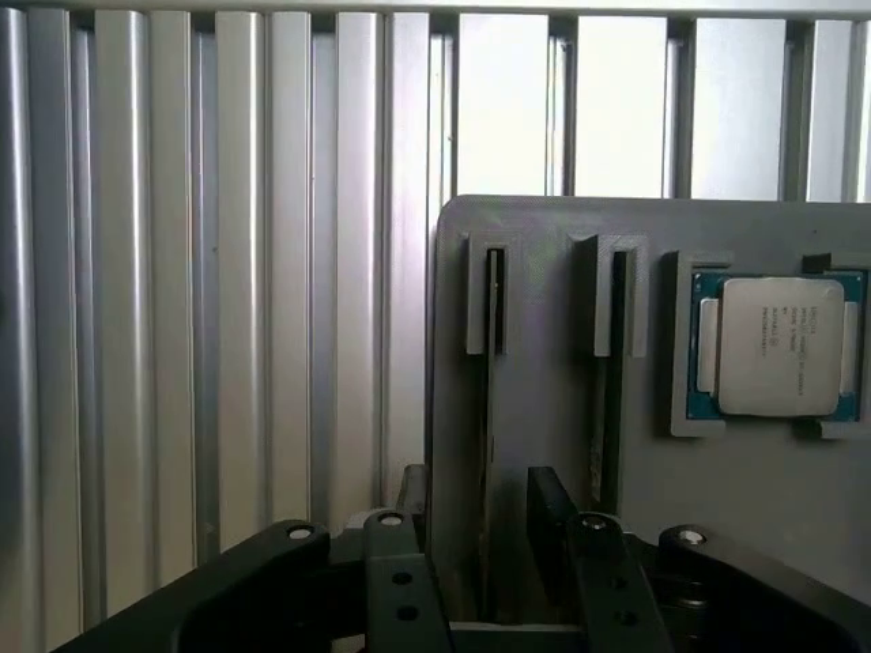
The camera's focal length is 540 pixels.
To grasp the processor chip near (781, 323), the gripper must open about 3.7 cm.
